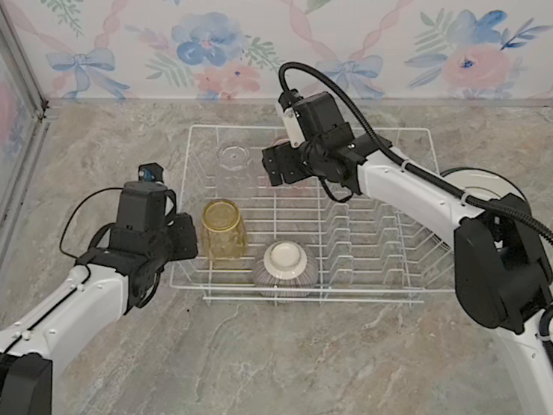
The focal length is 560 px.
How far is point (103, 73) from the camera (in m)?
1.203
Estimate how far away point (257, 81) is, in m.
1.227
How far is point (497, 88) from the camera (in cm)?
124.9
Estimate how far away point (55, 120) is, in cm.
120.6
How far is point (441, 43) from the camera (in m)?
1.151
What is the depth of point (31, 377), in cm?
43.8
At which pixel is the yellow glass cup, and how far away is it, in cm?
(224, 238), 92.2 cm
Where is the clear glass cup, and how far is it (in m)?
(232, 151), 1.006 m
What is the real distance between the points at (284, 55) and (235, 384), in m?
0.652
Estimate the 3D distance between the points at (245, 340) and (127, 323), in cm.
19.5
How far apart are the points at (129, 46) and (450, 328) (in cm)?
81.1
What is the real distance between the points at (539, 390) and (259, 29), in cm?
79.4
